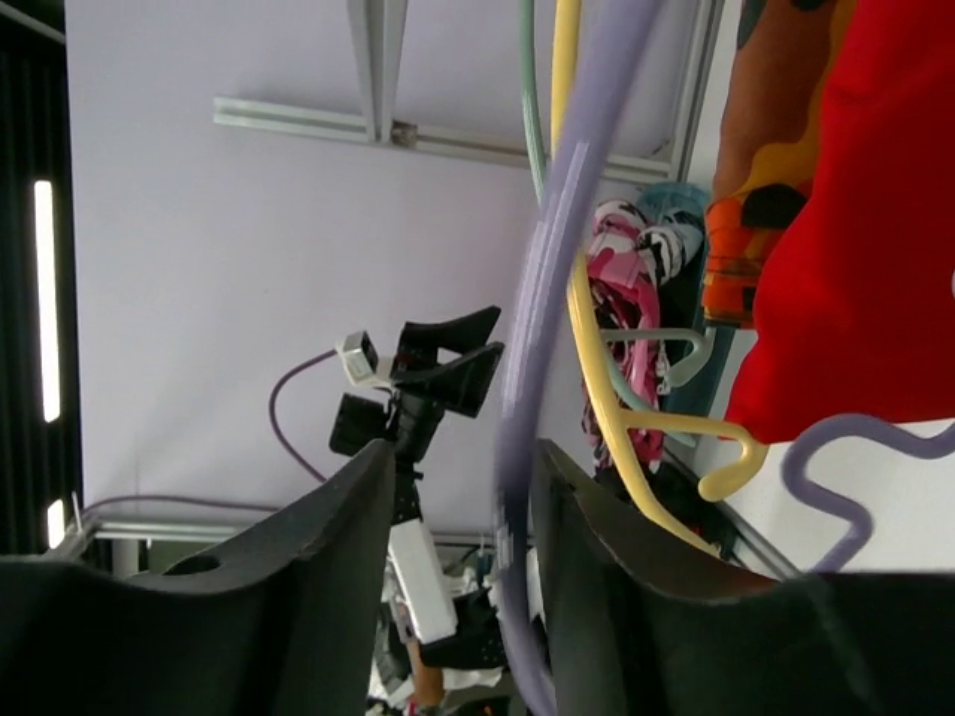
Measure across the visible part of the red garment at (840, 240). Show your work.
True span ≈ 12.1 cm
Opposite edges: (840, 52), (840, 412)
Span in pixels = 412 − 52 = 360 px
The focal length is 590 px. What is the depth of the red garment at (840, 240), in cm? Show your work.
Depth = focal length × true span ÷ span in pixels = 590 × 12.1 ÷ 360 = 19.8 cm
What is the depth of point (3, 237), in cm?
231.4
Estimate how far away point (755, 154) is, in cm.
26.2
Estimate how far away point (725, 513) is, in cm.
75.5
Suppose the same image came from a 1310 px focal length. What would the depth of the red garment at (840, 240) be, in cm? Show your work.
Depth = focal length × true span ÷ span in pixels = 1310 × 12.1 ÷ 360 = 44.0 cm
